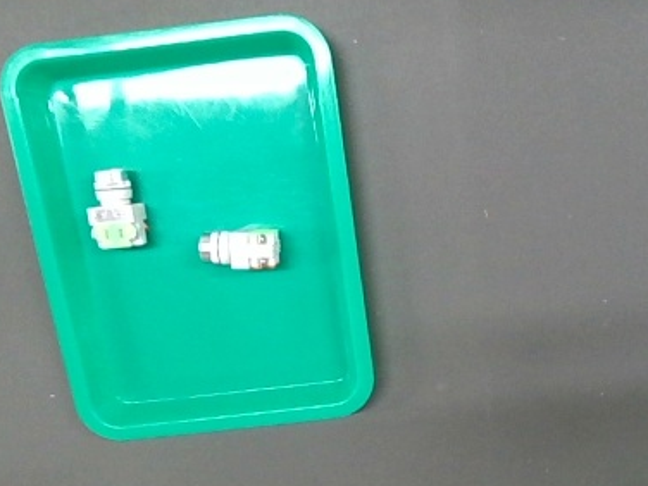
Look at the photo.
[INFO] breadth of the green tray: 10.4 inches
